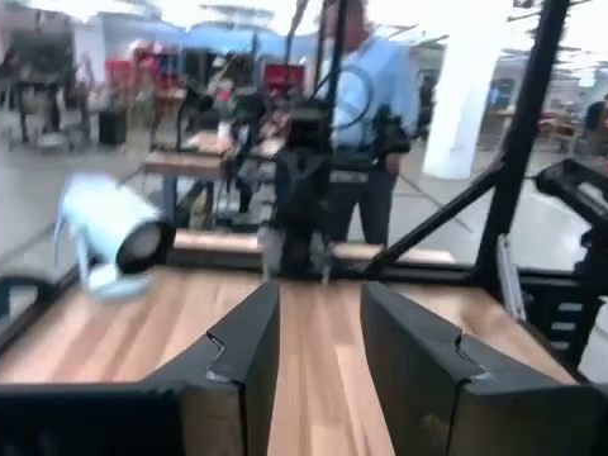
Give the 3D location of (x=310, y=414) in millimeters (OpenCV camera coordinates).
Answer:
(7, 204, 444)

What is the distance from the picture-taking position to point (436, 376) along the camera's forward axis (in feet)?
0.218

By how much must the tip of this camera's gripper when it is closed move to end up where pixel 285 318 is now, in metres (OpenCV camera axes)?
(-0.035, 0.118, 0.514)

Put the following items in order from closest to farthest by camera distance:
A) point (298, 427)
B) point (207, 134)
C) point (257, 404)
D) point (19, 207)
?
point (257, 404), point (298, 427), point (207, 134), point (19, 207)

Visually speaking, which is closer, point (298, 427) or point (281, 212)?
point (298, 427)

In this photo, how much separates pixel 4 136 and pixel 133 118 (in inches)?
70.21

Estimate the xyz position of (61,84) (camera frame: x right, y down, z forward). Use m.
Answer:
(-3.106, -1.840, 5.118)

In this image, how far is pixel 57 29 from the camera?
4.937 metres

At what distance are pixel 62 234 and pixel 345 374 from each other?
488 mm

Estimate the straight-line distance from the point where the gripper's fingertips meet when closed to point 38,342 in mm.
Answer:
541

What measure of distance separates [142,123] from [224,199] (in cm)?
314.6

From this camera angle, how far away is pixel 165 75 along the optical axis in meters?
5.154

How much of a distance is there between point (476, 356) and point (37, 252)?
3198mm

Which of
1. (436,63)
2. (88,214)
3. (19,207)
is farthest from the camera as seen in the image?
(436,63)

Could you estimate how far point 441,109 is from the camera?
16.687ft

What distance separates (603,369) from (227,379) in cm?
260.1

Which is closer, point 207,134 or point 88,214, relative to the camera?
point 88,214

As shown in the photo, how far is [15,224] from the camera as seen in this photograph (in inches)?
121.35

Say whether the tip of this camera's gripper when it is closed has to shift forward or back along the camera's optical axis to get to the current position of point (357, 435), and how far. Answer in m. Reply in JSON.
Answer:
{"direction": "forward", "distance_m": 0.315}

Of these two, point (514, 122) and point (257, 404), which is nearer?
point (257, 404)

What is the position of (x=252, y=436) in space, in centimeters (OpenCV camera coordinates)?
(-0.8, 3.4, 6.6)

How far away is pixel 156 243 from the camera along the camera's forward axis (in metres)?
0.642

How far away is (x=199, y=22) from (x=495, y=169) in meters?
5.245

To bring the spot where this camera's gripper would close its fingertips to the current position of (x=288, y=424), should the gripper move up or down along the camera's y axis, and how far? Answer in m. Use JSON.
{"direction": "down", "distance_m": 0.187}

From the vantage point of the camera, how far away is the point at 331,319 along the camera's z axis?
2.077 feet

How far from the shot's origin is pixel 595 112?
4827mm

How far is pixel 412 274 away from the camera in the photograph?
78.1cm
